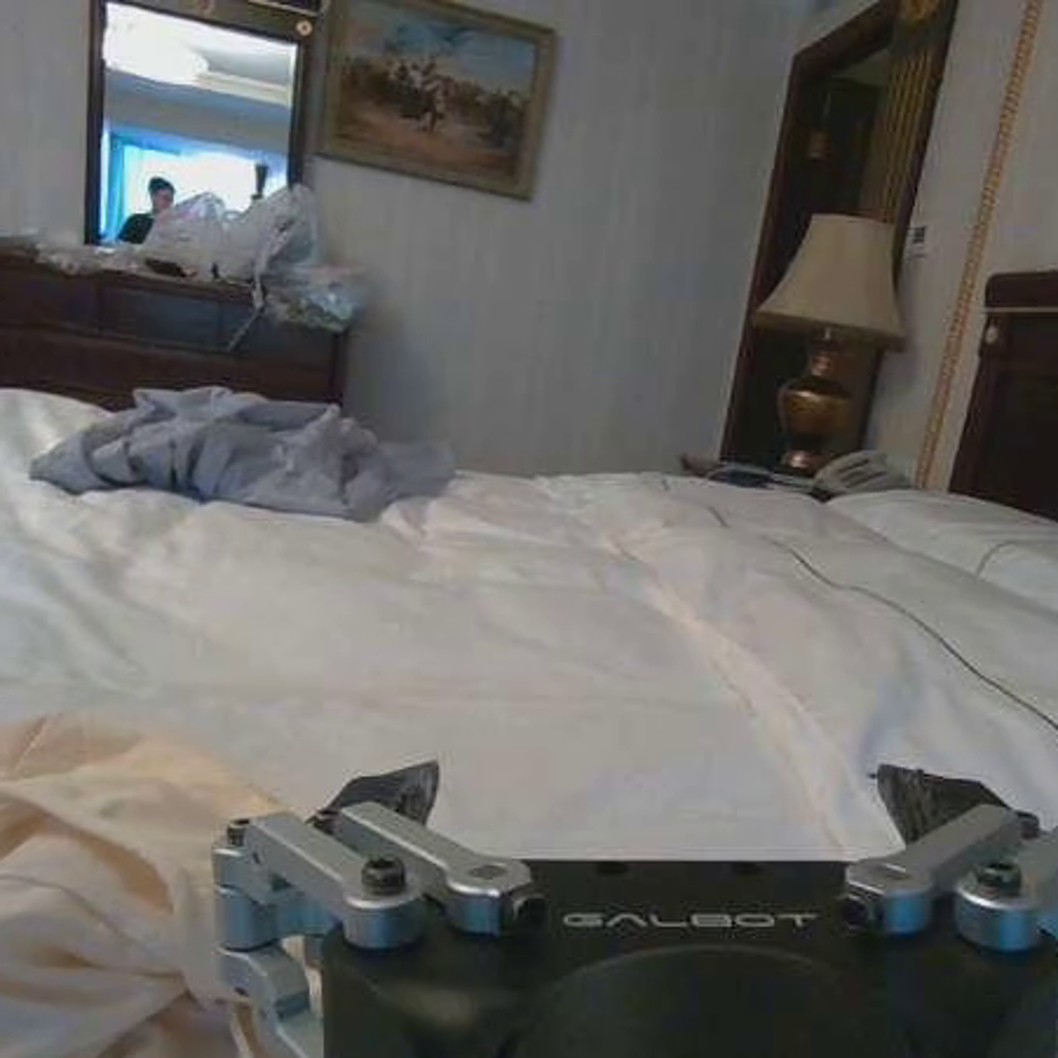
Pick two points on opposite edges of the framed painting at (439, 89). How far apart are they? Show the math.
Physical span ≈ 79.6 cm
Edge pixels: (329, 66), (544, 112)
Span in the image = √((544 − 329)² + (112 − 66)²) = 220 px
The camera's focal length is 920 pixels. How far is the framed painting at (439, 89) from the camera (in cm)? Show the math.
Distance from the camera = focal length × physical span ÷ span in the image = 920 × 79.6 ÷ 220 = 332.9 cm
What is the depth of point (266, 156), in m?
3.309
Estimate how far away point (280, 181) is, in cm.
334.0
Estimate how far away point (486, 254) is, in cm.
360.7
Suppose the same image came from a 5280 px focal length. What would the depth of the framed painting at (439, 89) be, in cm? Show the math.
Distance from the camera = focal length × physical span ÷ span in the image = 5280 × 79.6 ÷ 220 = 1910.4 cm
